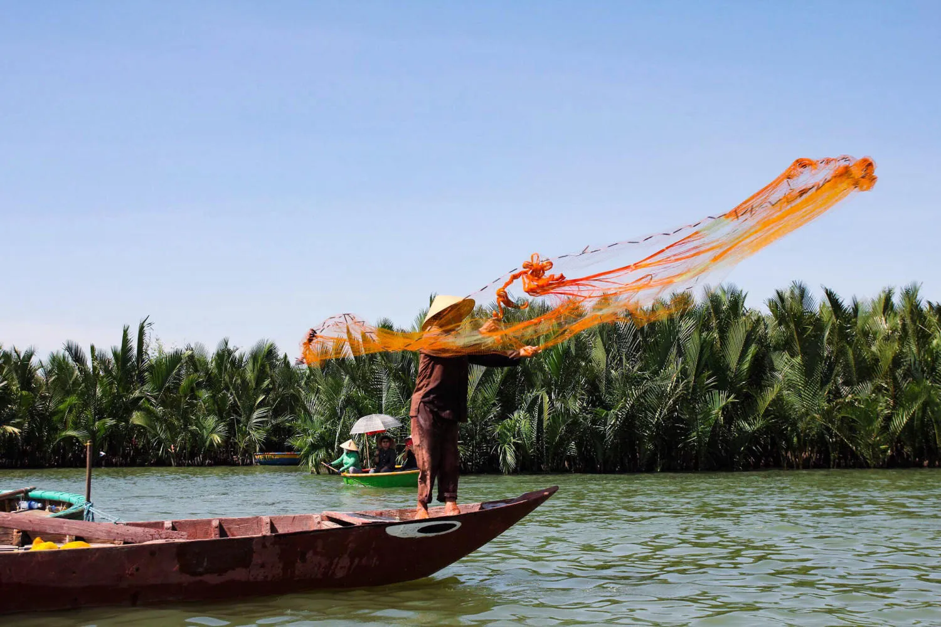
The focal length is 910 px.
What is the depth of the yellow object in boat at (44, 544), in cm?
772.7
